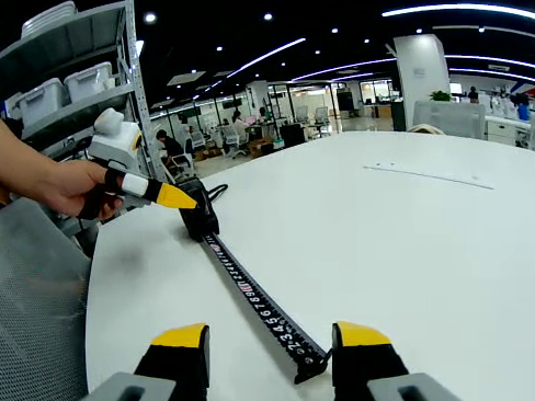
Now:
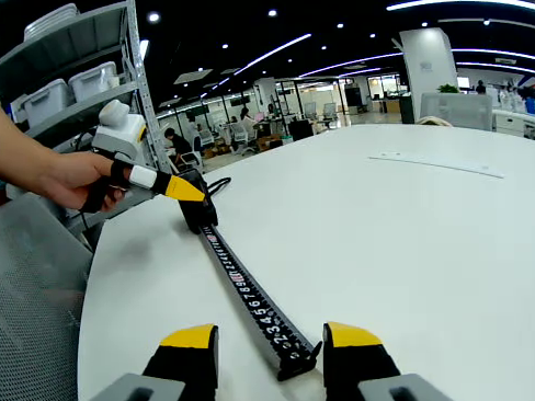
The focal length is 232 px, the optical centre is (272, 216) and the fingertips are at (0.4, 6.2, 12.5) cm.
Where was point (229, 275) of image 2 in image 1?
[238, 285]
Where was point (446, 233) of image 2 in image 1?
[440, 245]
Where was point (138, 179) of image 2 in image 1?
[130, 187]
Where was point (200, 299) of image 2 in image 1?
[205, 306]
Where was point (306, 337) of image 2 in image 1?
[317, 343]
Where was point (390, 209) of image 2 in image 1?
[387, 221]
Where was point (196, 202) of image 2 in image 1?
[191, 209]
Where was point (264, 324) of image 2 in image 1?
[278, 333]
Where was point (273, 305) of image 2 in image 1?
[284, 314]
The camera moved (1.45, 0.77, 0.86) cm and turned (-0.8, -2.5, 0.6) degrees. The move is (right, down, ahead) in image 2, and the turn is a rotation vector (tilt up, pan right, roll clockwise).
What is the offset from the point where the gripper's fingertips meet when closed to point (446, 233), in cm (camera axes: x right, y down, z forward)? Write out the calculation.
Match in image 1: (440, 245)
Lens distortion: significant, but it mostly cancels in the depth
With the camera's turn undone = (440, 245) rotated by (0.8, 2.5, -0.6) degrees = (456, 241)
Disparity in x = 456 - 446 = 10 px
Pixels from centre = 456 - 272 = 184 px
Depth = (focal length * move right - pixels from centre * move ahead) / disparity = (232 * 1.45 - 184 * 0.86) / 10 = (336.4 - 158.24) / 10 = 178.16 / 10 = 17.8 cm
Right of the camera ≈ 16.9 cm
Down from the camera ≈ 1.7 cm
Offset = (right, down, depth) - fingertips = (16.9, 1.7, 17.8) - (0.4, 6.2, 12.5) = (16.5, -4.5, 5.3) cm
If I closed now, would that point be between the fingertips? no
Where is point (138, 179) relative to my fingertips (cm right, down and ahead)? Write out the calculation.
Match in image 1: (130, 187)
Lens distortion: too large to triangulate
Estimated depth ≈ 24.6 cm
Right of the camera ≈ -16.2 cm
Down from the camera ≈ -4.5 cm
Offset = (right, down, depth) - fingertips = (-16.2, -4.5, 24.6) - (0.4, 6.2, 12.5) = (-16.6, -10.7, 12.1) cm
If I closed now, would that point be between the fingertips? no
